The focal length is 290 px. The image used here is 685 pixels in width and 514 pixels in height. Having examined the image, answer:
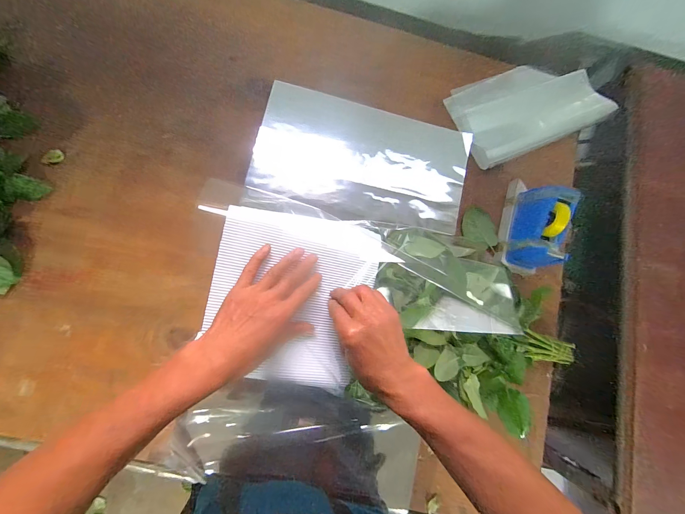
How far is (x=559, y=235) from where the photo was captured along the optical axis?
480mm

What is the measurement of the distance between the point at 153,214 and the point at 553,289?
0.762 meters

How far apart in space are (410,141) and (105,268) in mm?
615

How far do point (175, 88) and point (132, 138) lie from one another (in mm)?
125

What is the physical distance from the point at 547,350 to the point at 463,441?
0.342m

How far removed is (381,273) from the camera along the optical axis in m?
0.414

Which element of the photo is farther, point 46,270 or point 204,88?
point 204,88

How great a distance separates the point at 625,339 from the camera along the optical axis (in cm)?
54.5

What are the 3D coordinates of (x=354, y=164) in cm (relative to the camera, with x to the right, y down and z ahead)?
(2.4, -18.4, 58.3)

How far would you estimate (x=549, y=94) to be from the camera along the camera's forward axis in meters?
0.579

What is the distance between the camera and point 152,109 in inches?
22.03

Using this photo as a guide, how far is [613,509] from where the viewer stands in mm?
522

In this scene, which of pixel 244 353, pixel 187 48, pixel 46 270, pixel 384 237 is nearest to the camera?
pixel 244 353

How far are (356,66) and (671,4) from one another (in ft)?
1.823

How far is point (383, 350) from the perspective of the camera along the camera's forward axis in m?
0.309

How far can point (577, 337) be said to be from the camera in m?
0.928

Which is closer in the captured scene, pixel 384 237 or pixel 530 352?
pixel 384 237

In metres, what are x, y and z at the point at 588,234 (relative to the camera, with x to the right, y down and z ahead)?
(0.763, -0.068, 0.907)

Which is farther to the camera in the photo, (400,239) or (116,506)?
(116,506)

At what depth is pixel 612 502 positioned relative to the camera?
524 millimetres

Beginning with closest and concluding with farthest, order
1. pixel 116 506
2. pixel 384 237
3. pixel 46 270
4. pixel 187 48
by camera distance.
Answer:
pixel 384 237 < pixel 46 270 < pixel 187 48 < pixel 116 506

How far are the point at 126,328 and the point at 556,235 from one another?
738 mm

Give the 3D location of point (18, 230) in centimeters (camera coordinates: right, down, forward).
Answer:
(-53.9, -4.4, 48.6)
